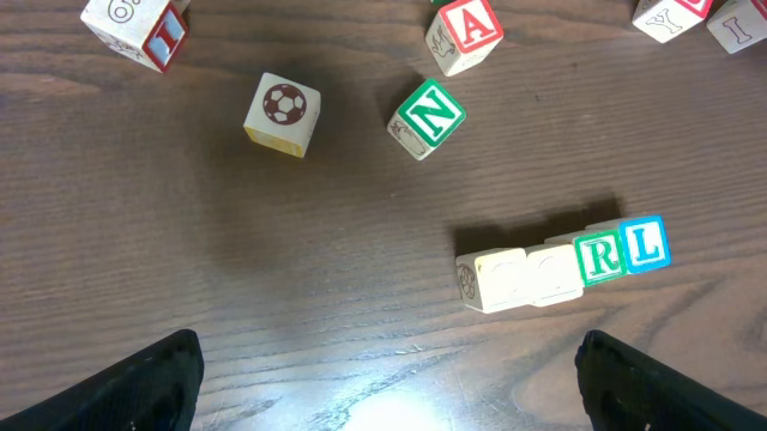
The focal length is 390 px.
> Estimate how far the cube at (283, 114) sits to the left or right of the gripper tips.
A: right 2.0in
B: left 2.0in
B
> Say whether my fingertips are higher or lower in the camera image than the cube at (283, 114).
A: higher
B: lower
B
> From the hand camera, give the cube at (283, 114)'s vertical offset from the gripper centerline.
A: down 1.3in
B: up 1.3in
B
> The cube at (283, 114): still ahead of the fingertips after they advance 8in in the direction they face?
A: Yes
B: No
B
